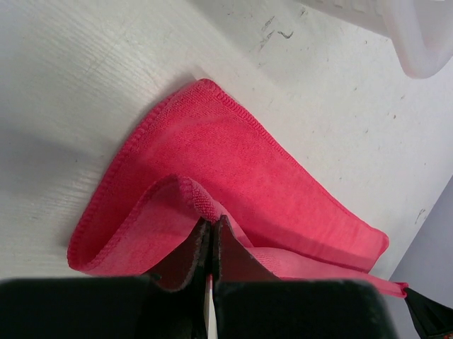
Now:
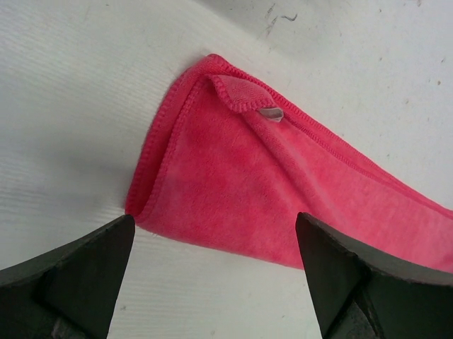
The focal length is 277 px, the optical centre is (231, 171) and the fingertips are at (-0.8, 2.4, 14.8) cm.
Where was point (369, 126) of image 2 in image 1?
[332, 151]
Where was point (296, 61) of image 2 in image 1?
[282, 81]
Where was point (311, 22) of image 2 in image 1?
[304, 43]
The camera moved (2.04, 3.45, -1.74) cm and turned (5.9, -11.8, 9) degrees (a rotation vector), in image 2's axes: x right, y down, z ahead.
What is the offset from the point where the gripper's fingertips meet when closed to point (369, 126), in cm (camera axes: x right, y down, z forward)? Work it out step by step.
Match in image 1: (332, 151)
Lens distortion: small
With the camera's turn undone = (332, 151) rotated by (-5.9, 11.8, -9) degrees = (399, 157)
Shift in y = 157 - 126 = 31 px
Pixels from centre = 157 - 171 = -14 px
Depth = (focal length * move down - pixels from centre * move ahead) / shift = (277 * 3.45 - (-14) * (-1.74)) / 31 = (955.65 - 24.36) / 31 = 931.29 / 31 = 30.0 cm
Right of the camera: about 15.1 cm
Down from the camera: about -5.0 cm
From the fingertips = (right, down, depth) - fingertips = (15.1, -5.0, 30.0) - (-0.8, 2.4, 14.8) = (15.9, -7.4, 15.2) cm
Between the fingers? no
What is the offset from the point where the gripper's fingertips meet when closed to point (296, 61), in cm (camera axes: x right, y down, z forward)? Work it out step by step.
Match in image 1: (282, 81)
Lens distortion: small
With the camera's turn undone = (282, 81) rotated by (-5.9, 11.8, -9) degrees = (328, 96)
Shift in y = 96 - 61 = 35 px
Pixels from centre = 96 - 171 = -75 px
Depth = (focal length * move down - pixels from centre * move ahead) / shift = (277 * 3.45 - (-75) * (-1.74)) / 35 = (955.65 - 130.5) / 35 = 825.15 / 35 = 23.6 cm
Right of the camera: about 5.7 cm
Down from the camera: about -9.5 cm
From the fingertips = (right, down, depth) - fingertips = (5.7, -9.5, 23.6) - (-0.8, 2.4, 14.8) = (6.5, -11.9, 8.8) cm
Between the fingers? no
